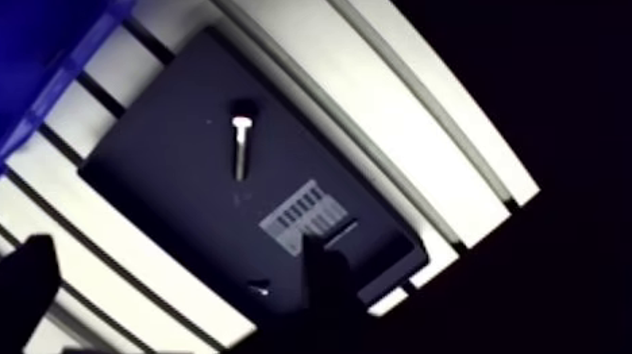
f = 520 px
the dark tray at (160, 176) distance from viewpoint:
13.2 inches
measured depth of the white label:
13.8 inches
the spot at pixel (462, 137) z distance from camera:
13.7 inches
the spot at pixel (288, 15) depth value:
12.0 inches
